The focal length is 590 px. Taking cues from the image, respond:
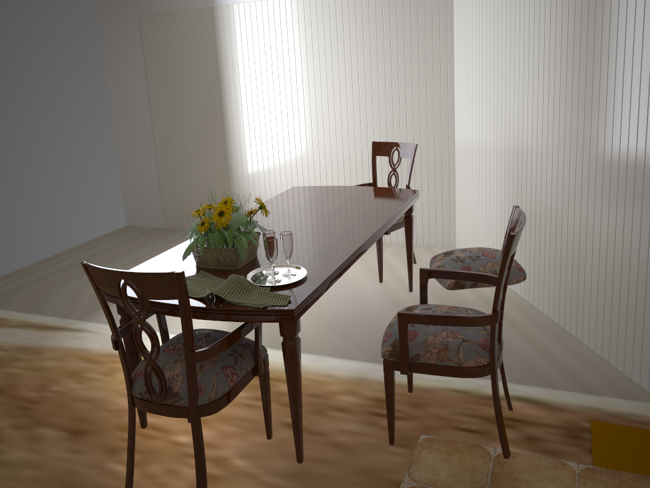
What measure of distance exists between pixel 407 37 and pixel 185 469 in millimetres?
3233

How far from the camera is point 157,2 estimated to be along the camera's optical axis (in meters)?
4.90

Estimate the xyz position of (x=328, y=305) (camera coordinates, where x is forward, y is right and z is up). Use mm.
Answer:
(3651, 22, -370)

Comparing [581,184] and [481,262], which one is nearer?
[481,262]

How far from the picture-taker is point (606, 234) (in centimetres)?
270

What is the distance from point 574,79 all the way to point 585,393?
4.71 ft

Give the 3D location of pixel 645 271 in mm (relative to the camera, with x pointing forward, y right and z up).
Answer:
(2473, 1338, -114)

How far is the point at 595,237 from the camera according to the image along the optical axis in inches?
110

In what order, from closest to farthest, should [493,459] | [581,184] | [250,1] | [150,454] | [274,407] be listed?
1. [493,459]
2. [150,454]
3. [274,407]
4. [581,184]
5. [250,1]

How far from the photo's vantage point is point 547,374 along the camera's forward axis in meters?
2.76

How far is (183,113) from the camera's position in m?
5.12

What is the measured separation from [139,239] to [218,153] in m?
1.06

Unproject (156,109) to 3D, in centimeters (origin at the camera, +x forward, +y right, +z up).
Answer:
(521, -152, 121)

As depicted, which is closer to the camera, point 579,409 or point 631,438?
point 631,438

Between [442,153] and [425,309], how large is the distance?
256 centimetres

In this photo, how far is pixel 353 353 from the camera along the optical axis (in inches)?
120

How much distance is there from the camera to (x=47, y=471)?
2.32 metres

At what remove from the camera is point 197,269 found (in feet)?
6.88

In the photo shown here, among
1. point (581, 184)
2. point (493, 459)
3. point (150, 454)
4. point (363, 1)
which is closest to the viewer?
point (493, 459)

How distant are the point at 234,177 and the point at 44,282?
5.61 ft

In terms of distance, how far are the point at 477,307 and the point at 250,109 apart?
8.29 feet

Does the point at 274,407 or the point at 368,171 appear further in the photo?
the point at 368,171

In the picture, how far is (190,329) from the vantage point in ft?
5.35
